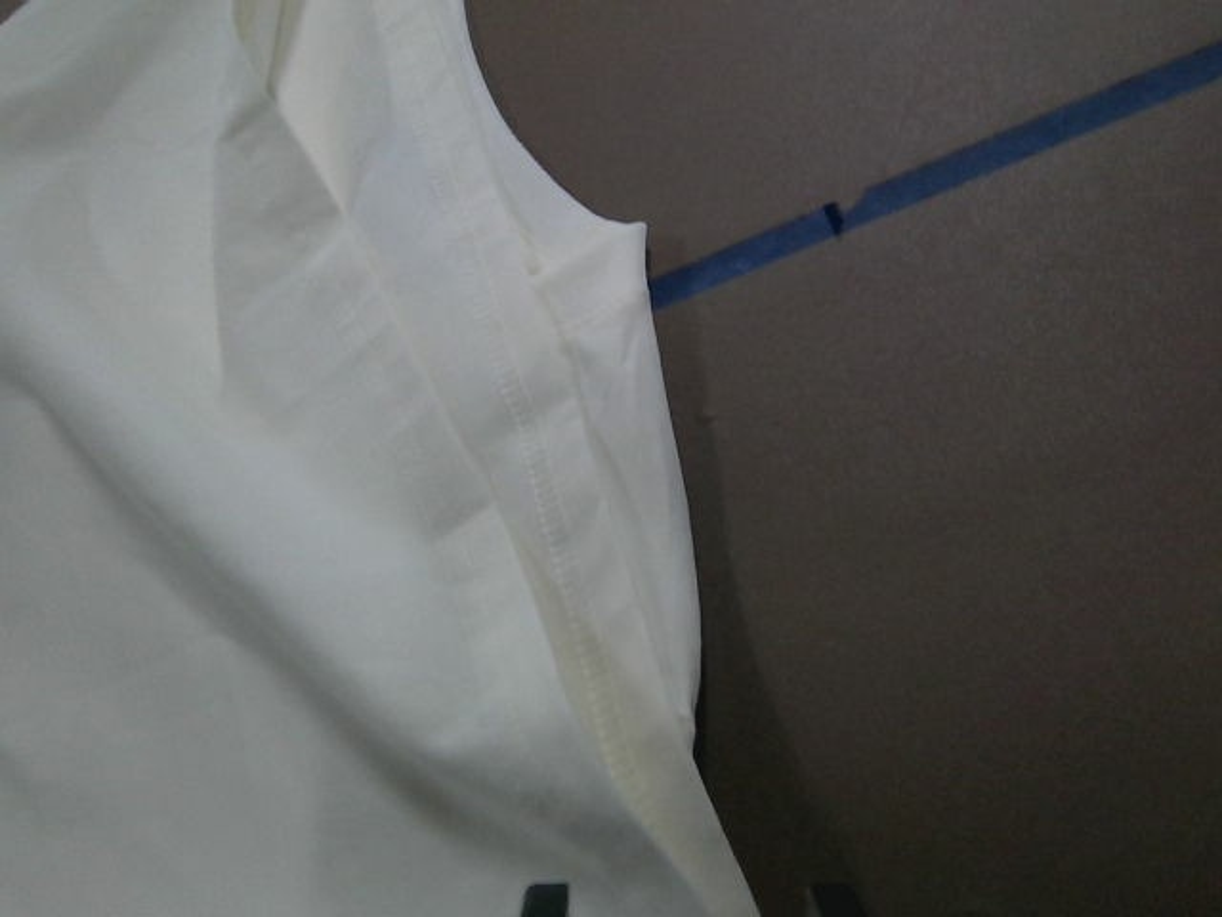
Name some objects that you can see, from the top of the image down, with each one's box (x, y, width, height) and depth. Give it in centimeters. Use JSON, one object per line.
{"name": "white cloth", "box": [0, 0, 754, 917], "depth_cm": 24.7}
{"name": "blue tape strip", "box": [649, 42, 573, 267], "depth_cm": 22.3}

